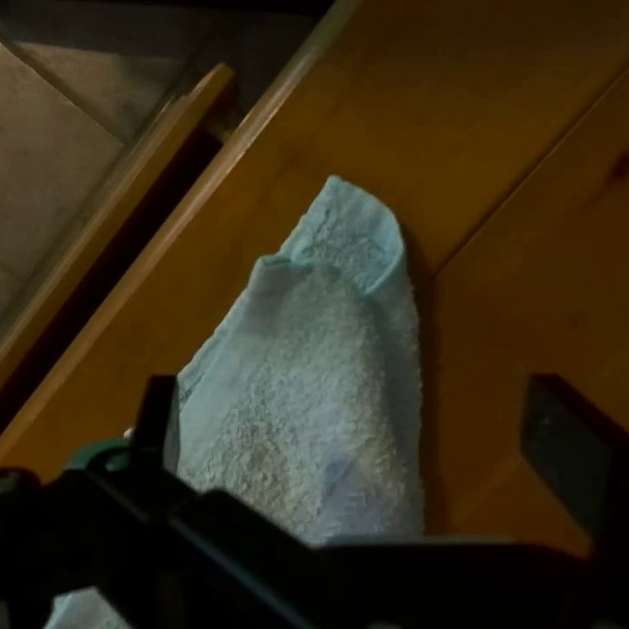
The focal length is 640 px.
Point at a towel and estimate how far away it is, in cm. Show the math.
Position in the image: (299, 383)
Edge pixels: (190, 363), (418, 359)
Size in the image = √((418 − 190)² + (363 − 359)²) = 228 px
Real size ≈ 8.7 cm
Depth = focal length × real size / size in the image = 640 × 8.7 / 228 = 24.4 cm
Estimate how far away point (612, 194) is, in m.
0.231
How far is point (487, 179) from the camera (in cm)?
23.0
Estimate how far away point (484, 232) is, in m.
0.234
